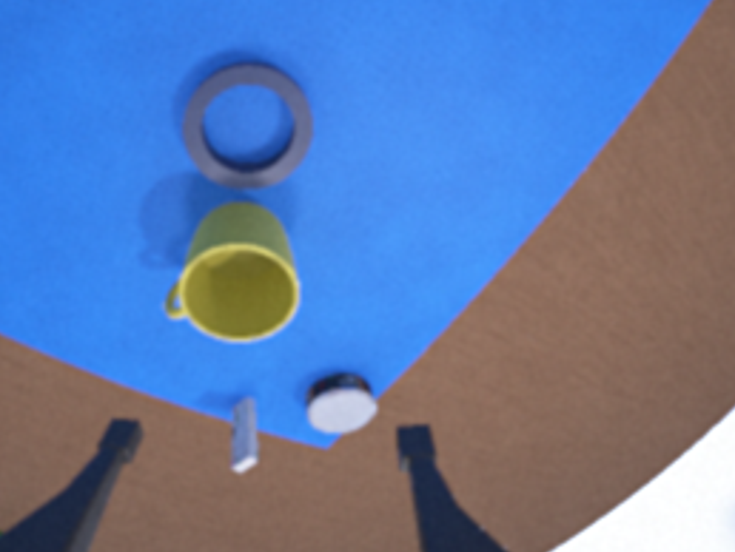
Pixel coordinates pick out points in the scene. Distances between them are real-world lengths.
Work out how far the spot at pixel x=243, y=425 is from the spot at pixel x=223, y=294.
188 millimetres.
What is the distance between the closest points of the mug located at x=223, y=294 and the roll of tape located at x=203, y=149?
20 millimetres.
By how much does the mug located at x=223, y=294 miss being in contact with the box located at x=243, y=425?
172 millimetres.
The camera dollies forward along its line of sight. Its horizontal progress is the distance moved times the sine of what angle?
37 degrees.
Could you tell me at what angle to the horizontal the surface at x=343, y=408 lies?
1 degree.
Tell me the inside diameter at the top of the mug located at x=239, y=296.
92 millimetres.
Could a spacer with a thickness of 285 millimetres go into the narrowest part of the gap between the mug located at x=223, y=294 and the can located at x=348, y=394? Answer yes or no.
No.
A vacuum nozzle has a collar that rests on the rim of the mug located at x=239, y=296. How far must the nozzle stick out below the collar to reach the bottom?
82 millimetres.
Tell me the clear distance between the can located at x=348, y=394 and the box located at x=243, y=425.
62 millimetres.
